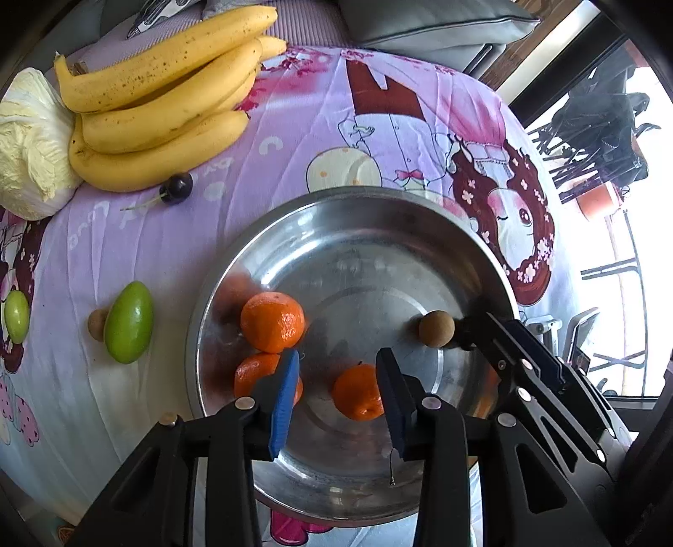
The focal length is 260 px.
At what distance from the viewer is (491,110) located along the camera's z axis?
243 millimetres

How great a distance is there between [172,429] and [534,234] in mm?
322

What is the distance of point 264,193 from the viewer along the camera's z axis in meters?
0.170

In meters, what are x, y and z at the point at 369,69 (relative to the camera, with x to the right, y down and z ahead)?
(0.040, -0.261, 0.221)

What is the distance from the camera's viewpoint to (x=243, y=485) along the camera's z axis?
44mm

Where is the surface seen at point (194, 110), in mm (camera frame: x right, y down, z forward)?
(-99, -126, 128)

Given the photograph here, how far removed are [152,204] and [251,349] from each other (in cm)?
14.0

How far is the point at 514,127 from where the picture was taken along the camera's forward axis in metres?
0.249

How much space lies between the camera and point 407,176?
0.194 m

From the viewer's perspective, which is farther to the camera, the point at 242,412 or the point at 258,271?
the point at 258,271

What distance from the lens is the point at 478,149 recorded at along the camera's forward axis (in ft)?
0.724

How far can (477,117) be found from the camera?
232mm

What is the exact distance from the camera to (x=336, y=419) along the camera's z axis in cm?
16.1

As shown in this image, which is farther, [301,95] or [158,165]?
[301,95]

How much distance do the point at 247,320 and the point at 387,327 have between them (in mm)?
95

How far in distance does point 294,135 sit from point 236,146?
0.163ft

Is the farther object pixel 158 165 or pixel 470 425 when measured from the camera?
pixel 158 165

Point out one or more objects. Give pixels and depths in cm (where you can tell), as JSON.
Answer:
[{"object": "round brown longan", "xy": [436, 329], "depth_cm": 16.1}, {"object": "small brown fruit", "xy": [97, 324]}, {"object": "dark cherry", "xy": [177, 189], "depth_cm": 14.8}, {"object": "pale cabbage", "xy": [30, 143]}, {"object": "steel bowl", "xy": [421, 211], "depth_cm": 16.3}]
